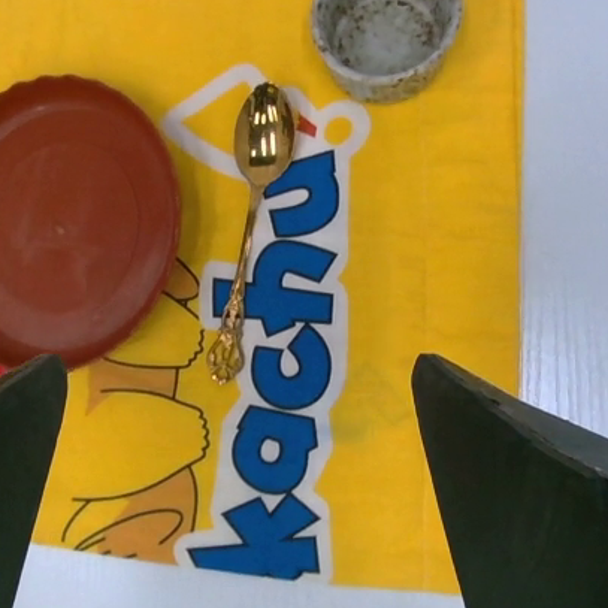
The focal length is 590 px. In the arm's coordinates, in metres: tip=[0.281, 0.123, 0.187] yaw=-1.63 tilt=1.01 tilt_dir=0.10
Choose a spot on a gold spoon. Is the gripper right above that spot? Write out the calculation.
Gold spoon: at (250, 223)
Going straight down, the gripper lands at: (320, 361)
Offset right in the picture ≈ -0.038 m
Offset up in the picture ≈ 0.076 m
Picture right, in the arm's axes = (cos(yaw), sin(yaw)) = (cos(-1.63), sin(-1.63)) = (-0.059, -0.998)
Picture up, in the arm's axes = (-sin(yaw), cos(yaw)) = (0.998, -0.059)
Move = offset right × picture right + offset up × picture up = -0.038 × (-0.059, -0.998) + 0.076 × (0.998, -0.059) = (0.078, 0.033) m
New position = tip + move = (0.281, 0.123) + (0.078, 0.033) = (0.359, 0.156) m
Distance to move = √(0.078² + 0.033²) = 0.085 m
Lined up (within 0.02 m)? 0.085 ≥ 0.02, so no
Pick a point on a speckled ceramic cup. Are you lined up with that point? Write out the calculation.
Speckled ceramic cup: at (387, 17)
Going straight down, the gripper lands at: (320, 361)
Offset right in the picture ≈ 0.039 m
Offset up in the picture ≈ 0.184 m
Picture right, in the arm's axes = (cos(yaw), sin(yaw)) = (cos(-1.63), sin(-1.63)) = (-0.059, -0.998)
Picture up, in the arm's axes = (-sin(yaw), cos(yaw)) = (0.998, -0.059)
Move = offset right × picture right + offset up × picture up = 0.039 × (-0.059, -0.998) + 0.184 × (0.998, -0.059) = (0.181, -0.050) m
New position = tip + move = (0.281, 0.123) + (0.181, -0.050) = (0.462, 0.073) m
Distance to move = √(0.181² + (-0.050)²) = 0.188 m
Lined up (within 0.02 m)? 0.188 ≥ 0.02, so no
